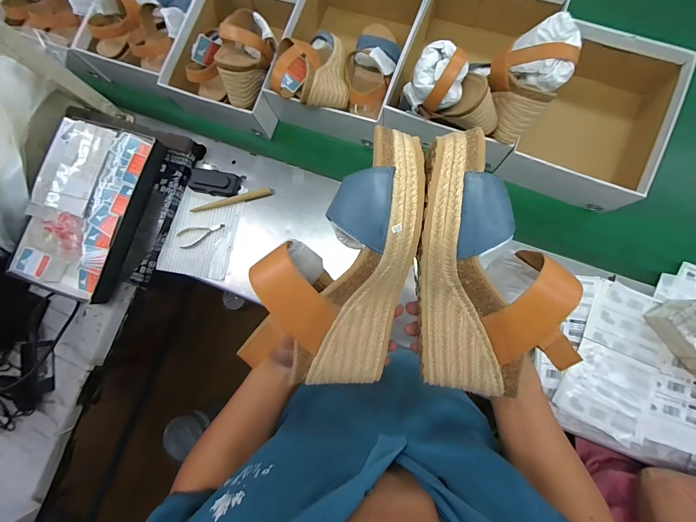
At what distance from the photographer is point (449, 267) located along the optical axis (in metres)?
0.25

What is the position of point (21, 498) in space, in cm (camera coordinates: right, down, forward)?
(-68.8, 50.1, 65.4)

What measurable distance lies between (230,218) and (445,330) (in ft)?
1.74

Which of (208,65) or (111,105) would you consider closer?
(208,65)

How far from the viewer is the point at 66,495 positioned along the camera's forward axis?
45.73 inches

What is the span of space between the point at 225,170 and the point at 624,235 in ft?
2.68

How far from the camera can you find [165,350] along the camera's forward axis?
1.36 metres

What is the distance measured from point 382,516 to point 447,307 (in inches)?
6.24

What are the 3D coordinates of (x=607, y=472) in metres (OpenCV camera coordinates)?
(0.462, 0.378, 0.560)

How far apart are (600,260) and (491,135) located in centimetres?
32.4

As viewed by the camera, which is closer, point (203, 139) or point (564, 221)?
point (564, 221)

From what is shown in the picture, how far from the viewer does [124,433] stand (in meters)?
1.31

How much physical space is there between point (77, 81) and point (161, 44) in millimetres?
180

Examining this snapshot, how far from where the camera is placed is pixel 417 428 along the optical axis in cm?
29.5

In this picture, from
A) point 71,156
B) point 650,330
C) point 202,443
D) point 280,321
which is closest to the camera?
point 280,321

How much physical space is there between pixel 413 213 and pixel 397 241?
2.4cm

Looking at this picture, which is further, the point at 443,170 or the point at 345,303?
the point at 345,303

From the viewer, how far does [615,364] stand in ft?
1.79

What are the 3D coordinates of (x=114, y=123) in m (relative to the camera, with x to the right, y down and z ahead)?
(-0.510, -0.301, 0.678)

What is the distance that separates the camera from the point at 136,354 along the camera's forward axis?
50.10 inches

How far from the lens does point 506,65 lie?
478 millimetres

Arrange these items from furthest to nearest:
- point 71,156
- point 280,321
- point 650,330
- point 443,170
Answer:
point 71,156
point 650,330
point 280,321
point 443,170

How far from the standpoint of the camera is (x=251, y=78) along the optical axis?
22.00 inches
